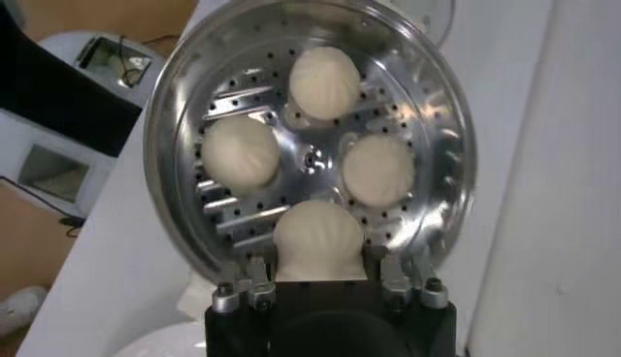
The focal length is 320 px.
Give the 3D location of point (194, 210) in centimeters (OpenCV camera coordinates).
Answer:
(-11.8, 2.7, 32.0)

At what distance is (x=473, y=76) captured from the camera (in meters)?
0.57

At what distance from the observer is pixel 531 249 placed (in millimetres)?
529

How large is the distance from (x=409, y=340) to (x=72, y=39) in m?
1.29

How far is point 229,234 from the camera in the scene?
1.067 ft

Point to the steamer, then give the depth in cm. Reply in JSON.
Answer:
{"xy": [441, 116], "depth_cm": 33.1}

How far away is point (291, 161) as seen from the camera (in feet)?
1.14

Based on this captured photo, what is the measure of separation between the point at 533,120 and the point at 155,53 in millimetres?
1090

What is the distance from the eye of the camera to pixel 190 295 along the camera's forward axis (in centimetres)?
26.8

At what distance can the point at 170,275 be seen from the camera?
1.466 feet

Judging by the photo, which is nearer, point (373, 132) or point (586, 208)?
point (373, 132)

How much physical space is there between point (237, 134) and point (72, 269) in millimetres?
336

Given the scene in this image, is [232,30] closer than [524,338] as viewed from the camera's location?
Yes

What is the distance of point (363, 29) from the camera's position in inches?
13.34

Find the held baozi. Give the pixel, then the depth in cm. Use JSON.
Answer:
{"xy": [319, 241], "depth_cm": 22.7}

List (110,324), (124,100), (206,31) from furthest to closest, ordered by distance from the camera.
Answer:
(124,100)
(110,324)
(206,31)

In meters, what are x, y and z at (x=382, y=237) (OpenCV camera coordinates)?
(0.076, 0.058, 0.350)

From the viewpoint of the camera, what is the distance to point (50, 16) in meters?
1.23

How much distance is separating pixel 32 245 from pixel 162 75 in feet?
3.95
